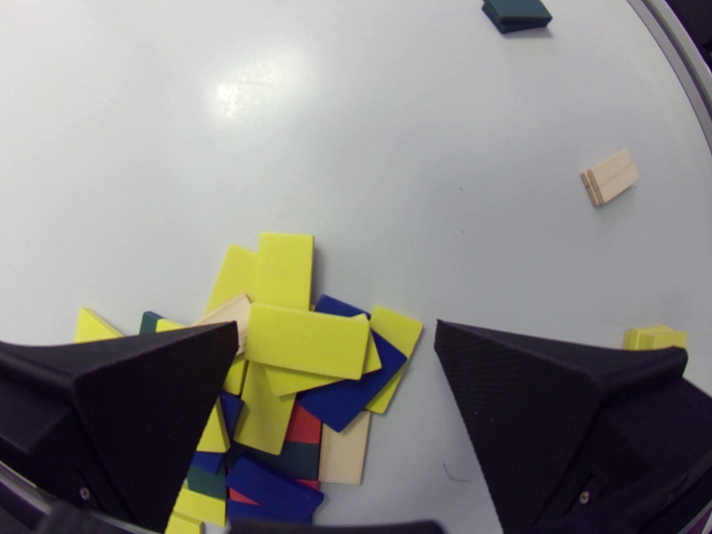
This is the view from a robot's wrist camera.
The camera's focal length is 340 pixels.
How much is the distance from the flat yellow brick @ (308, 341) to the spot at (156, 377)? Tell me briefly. The 3D distance between the flat yellow brick @ (308, 341) and the spot at (156, 377) comes to 60 millimetres.
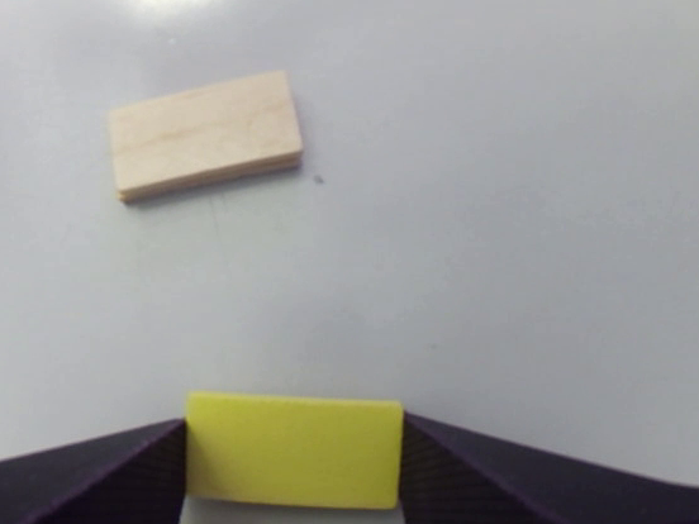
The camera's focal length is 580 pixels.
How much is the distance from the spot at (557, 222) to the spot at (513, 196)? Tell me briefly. The 3D distance between the spot at (557, 222) and the spot at (513, 196) comes to 12 millimetres.
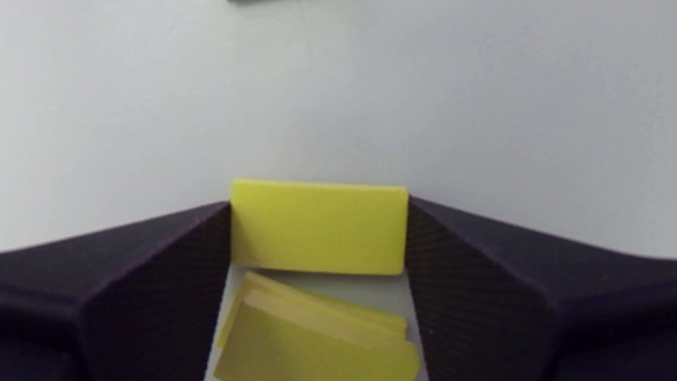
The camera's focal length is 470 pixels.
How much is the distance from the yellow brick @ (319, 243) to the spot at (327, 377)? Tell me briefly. The 3D distance between the yellow brick @ (319, 243) and the spot at (327, 377) comes to 52 millimetres.
